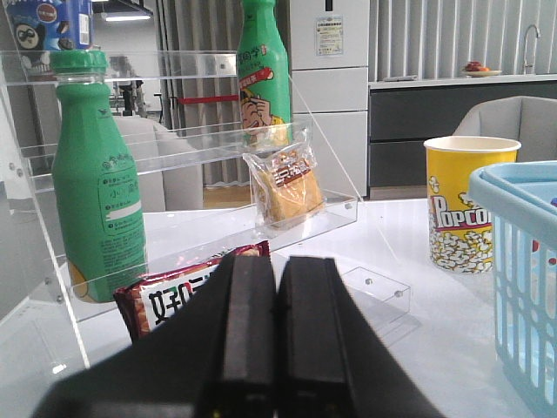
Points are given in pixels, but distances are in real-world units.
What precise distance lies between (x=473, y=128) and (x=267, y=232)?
1.472 meters

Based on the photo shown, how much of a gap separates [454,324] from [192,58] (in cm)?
45.2

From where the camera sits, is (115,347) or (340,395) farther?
(115,347)

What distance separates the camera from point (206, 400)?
65 mm

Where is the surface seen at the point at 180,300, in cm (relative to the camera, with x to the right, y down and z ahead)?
(-8.0, 9.0, 34.7)

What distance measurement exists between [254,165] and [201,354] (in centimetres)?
42.2

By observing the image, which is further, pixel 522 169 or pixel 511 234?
pixel 522 169

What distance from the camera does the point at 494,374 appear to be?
0.404 meters

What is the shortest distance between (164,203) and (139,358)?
1558 mm

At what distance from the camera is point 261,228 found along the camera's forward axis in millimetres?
462

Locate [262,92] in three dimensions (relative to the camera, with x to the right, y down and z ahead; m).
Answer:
(-0.021, -0.118, 0.521)

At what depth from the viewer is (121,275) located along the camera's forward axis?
35.5cm

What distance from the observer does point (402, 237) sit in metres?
0.740

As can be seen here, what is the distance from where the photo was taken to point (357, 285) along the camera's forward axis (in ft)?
1.914

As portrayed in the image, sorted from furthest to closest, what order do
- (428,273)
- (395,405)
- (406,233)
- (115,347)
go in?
(406,233) → (428,273) → (115,347) → (395,405)

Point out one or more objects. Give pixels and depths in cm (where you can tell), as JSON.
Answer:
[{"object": "clear shelf rack", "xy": [175, 157]}, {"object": "green bottle", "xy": [98, 183], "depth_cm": 33.9}, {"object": "bread", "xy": [285, 185], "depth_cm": 48.9}, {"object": "dark snack packet", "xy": [178, 297]}]

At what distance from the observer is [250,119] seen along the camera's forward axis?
537 mm

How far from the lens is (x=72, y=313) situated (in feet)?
1.063
